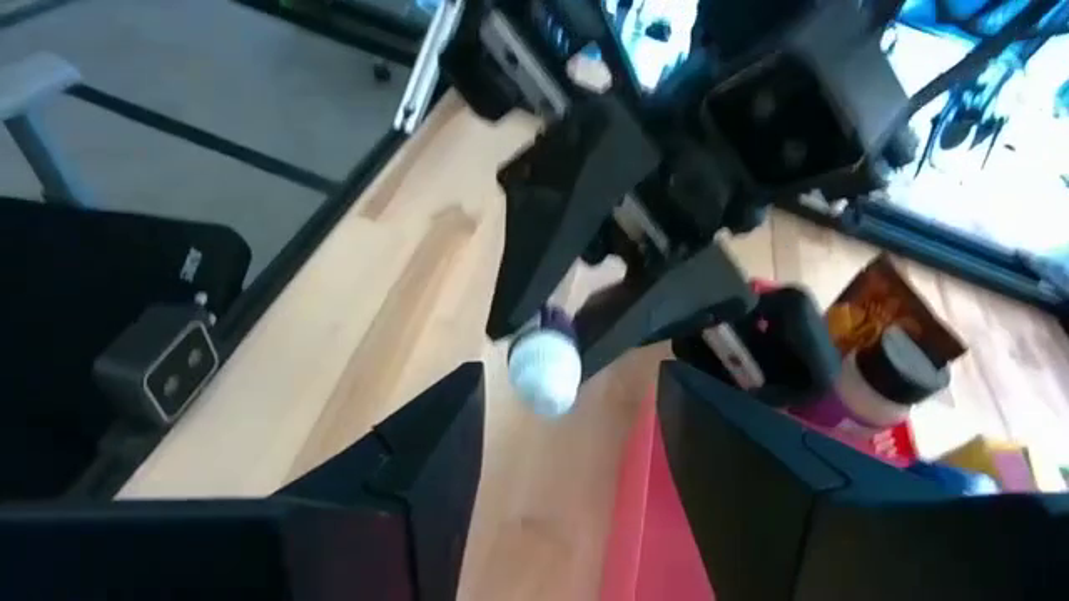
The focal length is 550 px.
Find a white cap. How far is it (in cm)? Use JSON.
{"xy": [543, 358], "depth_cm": 12.2}
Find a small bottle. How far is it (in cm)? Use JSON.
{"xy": [889, 378], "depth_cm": 31.1}
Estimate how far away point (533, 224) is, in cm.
16.9
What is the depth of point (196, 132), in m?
1.629
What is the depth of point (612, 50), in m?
0.175
